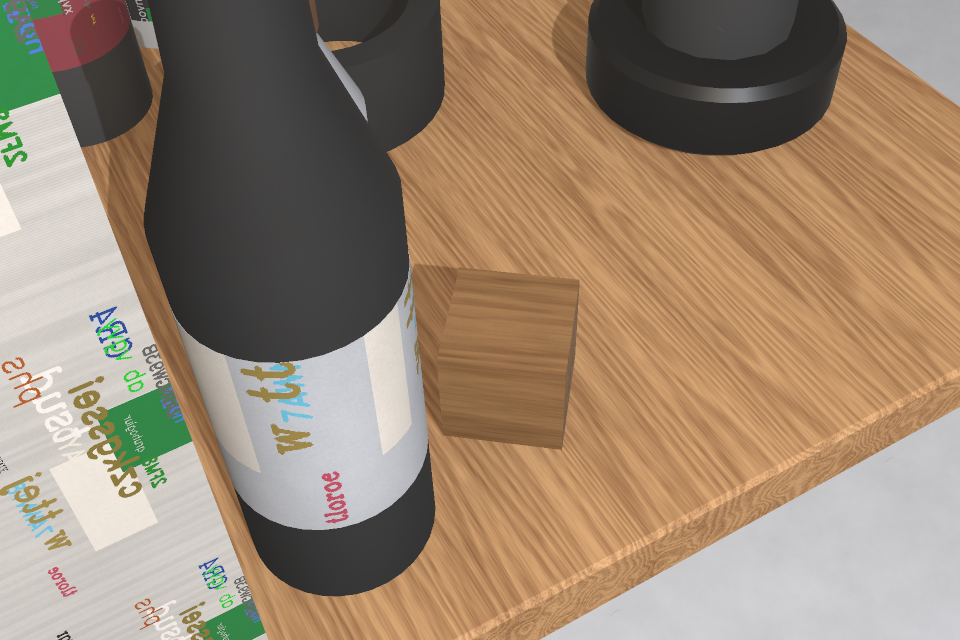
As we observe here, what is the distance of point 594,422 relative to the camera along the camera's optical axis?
38.8cm

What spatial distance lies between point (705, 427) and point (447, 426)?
0.289 ft

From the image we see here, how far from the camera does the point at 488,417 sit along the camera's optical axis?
1.225 ft

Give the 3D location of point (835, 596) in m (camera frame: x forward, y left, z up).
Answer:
(1.027, -0.324, -0.252)

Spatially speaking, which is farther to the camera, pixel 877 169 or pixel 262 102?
pixel 877 169

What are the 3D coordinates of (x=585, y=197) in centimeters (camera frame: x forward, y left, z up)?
(46.1, -4.3, 5.0)

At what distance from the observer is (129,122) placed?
0.49 metres

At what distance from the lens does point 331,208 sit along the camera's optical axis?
0.24 m

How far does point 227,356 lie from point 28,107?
0.11 m

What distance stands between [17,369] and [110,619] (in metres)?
0.08

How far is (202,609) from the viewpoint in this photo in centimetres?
26.3

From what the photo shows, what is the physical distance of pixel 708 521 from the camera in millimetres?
372

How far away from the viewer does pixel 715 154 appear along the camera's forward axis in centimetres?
47.0

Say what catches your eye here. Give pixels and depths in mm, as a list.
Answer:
- cube (508, 357): 355 mm

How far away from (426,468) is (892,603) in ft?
2.68

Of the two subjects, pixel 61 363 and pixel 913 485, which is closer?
pixel 61 363

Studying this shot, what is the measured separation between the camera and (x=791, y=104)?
18.02 inches

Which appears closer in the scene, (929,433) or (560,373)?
(560,373)
